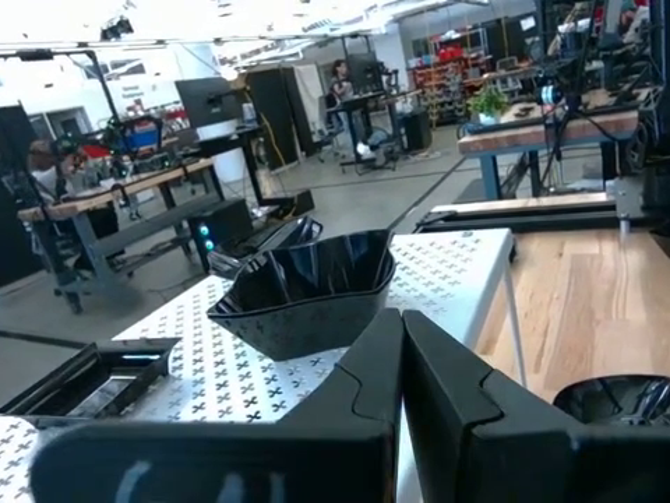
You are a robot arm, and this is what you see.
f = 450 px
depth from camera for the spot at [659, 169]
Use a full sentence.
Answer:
In camera coordinates, the spot at [659, 169] has a depth of 61 centimetres.
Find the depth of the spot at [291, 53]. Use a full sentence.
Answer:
Measured from the camera, the spot at [291, 53] is 514 centimetres away.
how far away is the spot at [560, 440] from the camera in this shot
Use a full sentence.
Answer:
The distance between the camera and the spot at [560, 440] comes out to 4 centimetres.
